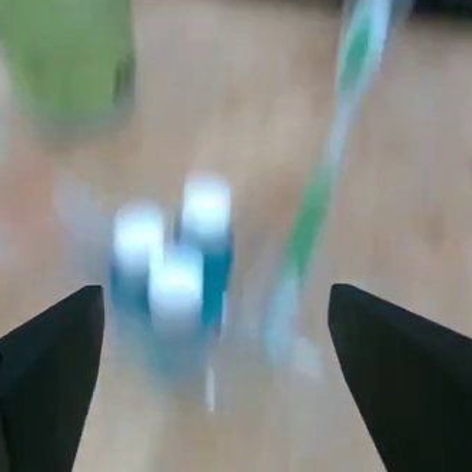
If the photo were rotated 180 degrees, would the white cap near 130,251 be to the right or left of the small blue bottle near 203,228?
1) right
2) left
=> 1) right
To set a cup at the far right of the pair in the image, next to which object should it go, the small blue bottle near 203,228 or the white cap near 130,251?
1) the white cap
2) the small blue bottle
=> 2) the small blue bottle
